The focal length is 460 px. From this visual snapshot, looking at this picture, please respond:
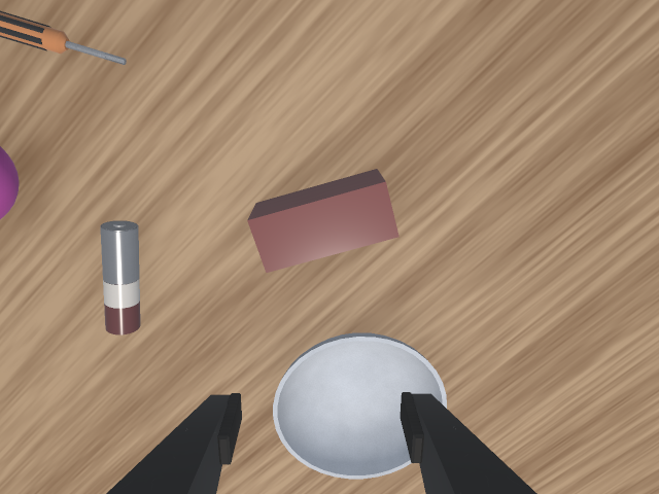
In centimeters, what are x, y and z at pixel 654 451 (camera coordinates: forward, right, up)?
(36.3, 25.6, -16.1)

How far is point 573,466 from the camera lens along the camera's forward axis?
0.366 meters

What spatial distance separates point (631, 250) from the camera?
0.303 m

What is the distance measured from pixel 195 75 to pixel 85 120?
70 millimetres

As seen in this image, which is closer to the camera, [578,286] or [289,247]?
[289,247]

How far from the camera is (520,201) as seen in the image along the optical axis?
289 mm

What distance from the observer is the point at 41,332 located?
0.313 meters

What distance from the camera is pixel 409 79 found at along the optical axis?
0.263 meters

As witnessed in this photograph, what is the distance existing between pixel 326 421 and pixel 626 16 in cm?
31.5

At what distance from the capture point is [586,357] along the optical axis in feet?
1.086

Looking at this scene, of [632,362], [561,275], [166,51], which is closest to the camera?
[166,51]

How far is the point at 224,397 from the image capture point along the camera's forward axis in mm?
105

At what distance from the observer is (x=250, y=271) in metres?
0.301

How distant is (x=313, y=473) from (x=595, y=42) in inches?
13.82

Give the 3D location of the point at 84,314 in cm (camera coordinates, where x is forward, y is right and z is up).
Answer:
(30.9, -16.4, -4.5)

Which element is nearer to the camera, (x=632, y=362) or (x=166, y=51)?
(x=166, y=51)

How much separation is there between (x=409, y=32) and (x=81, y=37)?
17.9 cm
